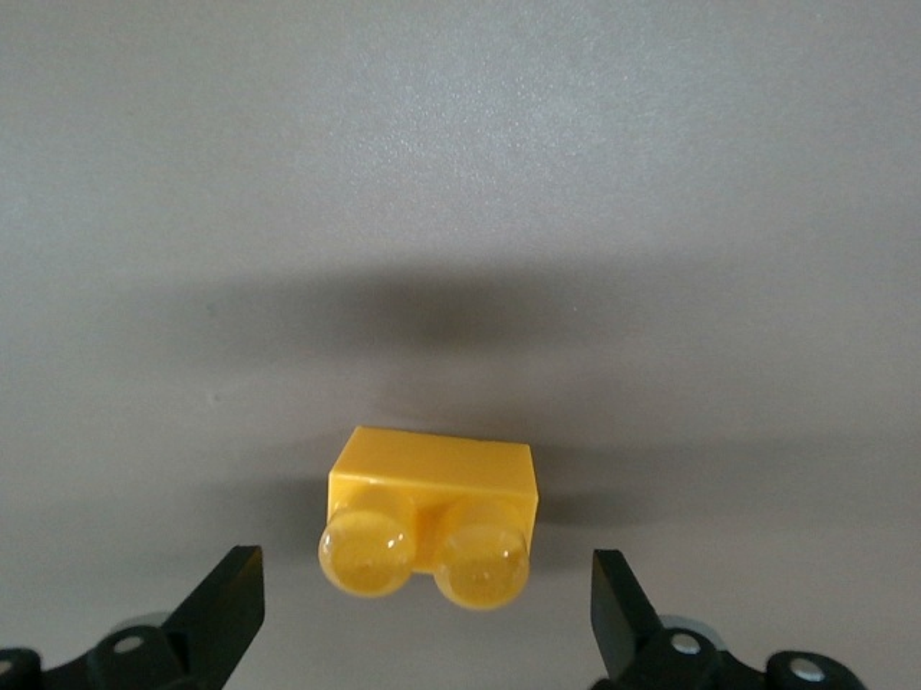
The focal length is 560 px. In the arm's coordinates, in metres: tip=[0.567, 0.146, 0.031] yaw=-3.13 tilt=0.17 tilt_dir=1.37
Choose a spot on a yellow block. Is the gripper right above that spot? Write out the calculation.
Yellow block: pixel (442, 506)
Spot straight below the gripper: (429, 561)
Offset right in the picture ~ 0.003 m
Offset up in the picture ~ 0.015 m
Picture right, in the arm's axes = (cos(yaw), sin(yaw)) = (cos(-3.13), sin(-3.13)) = (-1.000, -0.012)
Picture up, in the arm's axes = (-sin(yaw), cos(yaw)) = (0.012, -1.000)
Move = offset right * picture right + offset up * picture up = 0.003 * (-1.000, -0.012) + 0.015 * (0.012, -1.000) = (-0.003, -0.015) m
Target = tip + move = (0.567, 0.146) + (-0.003, -0.015) = (0.564, 0.131) m
Distance to move = sqrt((-0.003)**2 + (-0.015)**2) = 0.015 m
Lined up (within 0.02 m)? 0.015 < 0.02, so yes
